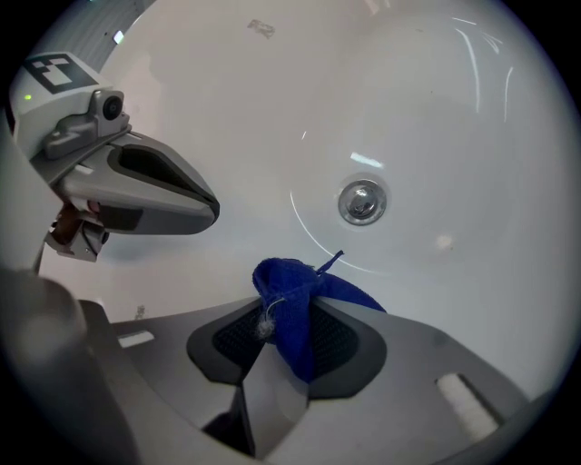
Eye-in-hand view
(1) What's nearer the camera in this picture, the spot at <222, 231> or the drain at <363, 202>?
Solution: the drain at <363, 202>
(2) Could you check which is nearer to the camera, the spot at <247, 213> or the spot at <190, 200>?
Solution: the spot at <190, 200>
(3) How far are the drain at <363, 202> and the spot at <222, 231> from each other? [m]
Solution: about 0.233 m
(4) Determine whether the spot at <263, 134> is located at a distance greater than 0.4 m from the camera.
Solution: no
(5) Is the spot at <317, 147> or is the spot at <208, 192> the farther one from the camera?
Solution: the spot at <317, 147>
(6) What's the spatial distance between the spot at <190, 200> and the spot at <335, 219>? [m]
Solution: about 0.193 m
